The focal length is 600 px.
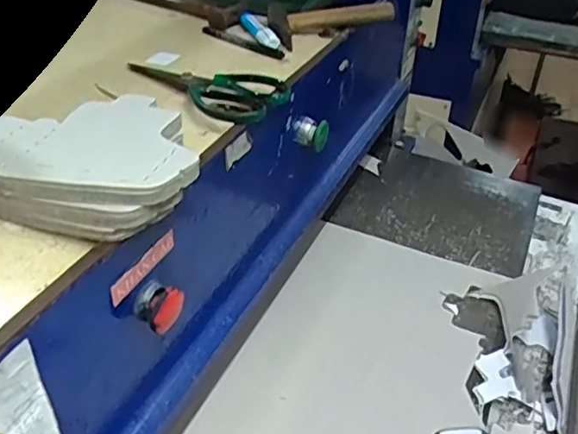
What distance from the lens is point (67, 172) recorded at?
430 millimetres

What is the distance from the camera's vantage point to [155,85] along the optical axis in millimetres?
651

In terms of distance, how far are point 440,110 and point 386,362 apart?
1.16 meters

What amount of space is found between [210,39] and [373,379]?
19.21 inches

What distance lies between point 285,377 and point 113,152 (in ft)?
1.40

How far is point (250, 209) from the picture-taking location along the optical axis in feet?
2.14

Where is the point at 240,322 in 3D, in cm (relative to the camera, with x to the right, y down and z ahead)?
(-5.3, 11.3, 64.5)

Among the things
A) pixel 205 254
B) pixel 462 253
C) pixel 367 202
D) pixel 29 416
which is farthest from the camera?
pixel 367 202

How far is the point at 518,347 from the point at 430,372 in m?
0.13

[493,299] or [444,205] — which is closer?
[493,299]

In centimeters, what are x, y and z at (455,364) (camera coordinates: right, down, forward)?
(21.6, 19.2, 77.8)

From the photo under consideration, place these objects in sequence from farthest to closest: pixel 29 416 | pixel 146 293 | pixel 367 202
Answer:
pixel 367 202, pixel 146 293, pixel 29 416

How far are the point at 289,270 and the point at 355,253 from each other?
175 mm

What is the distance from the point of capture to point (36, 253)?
42.7cm

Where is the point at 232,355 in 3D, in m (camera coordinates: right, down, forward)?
(-0.059, 0.144, 0.622)

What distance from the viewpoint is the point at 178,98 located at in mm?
630

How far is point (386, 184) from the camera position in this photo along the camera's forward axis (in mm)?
1074

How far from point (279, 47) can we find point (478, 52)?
3.690 feet

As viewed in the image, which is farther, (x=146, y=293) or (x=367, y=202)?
(x=367, y=202)

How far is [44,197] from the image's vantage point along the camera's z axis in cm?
42.4

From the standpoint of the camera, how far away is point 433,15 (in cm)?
154.2

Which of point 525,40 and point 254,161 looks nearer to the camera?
point 254,161

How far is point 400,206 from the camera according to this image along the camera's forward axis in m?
1.03
